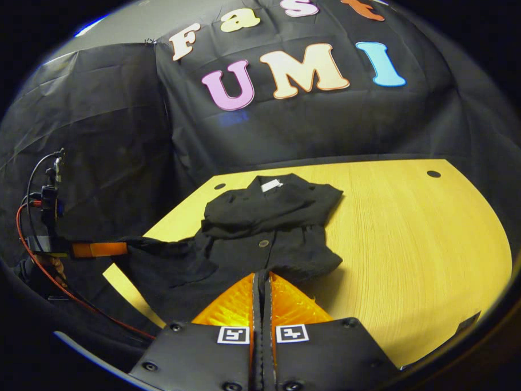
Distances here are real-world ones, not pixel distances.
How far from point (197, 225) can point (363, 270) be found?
448 millimetres

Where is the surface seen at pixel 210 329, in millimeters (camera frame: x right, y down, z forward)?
(-23, 68, 62)

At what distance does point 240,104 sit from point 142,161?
67.9 centimetres

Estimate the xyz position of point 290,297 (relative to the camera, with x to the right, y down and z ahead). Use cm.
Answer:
(2.0, 7.2, 10.2)

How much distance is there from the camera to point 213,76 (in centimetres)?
83.4

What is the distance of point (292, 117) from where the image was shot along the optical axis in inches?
33.33

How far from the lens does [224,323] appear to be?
2.92 inches

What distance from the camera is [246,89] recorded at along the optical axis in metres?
0.833

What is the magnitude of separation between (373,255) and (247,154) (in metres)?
0.913

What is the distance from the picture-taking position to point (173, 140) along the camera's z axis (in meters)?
1.145

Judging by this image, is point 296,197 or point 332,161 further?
point 332,161

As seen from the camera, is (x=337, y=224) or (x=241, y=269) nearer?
(x=241, y=269)

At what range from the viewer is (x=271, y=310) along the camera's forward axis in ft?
0.287

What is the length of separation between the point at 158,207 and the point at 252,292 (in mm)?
1175

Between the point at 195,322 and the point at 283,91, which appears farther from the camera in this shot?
the point at 283,91

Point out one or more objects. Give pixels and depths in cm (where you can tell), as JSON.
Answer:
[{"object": "table", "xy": [409, 245], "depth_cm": 25.1}, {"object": "red cable", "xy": [42, 268]}]

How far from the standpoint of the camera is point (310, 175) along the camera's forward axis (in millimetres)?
652

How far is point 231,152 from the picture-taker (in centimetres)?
108.7
